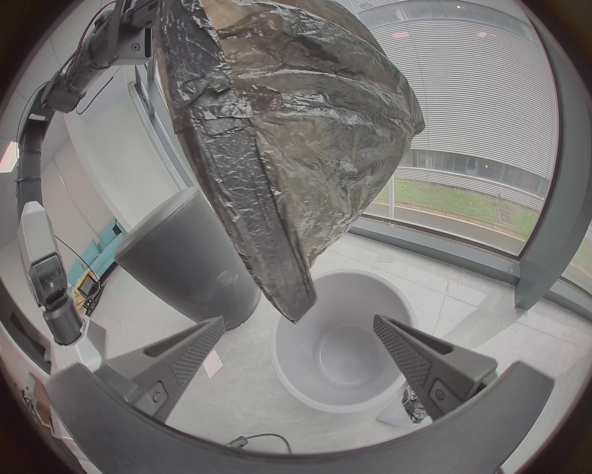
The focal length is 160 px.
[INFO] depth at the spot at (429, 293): 38.2cm.
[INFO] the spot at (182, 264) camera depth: 33.7cm.
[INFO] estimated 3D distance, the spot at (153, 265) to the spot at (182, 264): 7.2cm.
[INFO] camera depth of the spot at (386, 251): 54.6cm.
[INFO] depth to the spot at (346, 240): 66.6cm.
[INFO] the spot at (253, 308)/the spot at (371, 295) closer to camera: The spot at (371, 295).
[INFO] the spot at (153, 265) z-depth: 29.9cm.
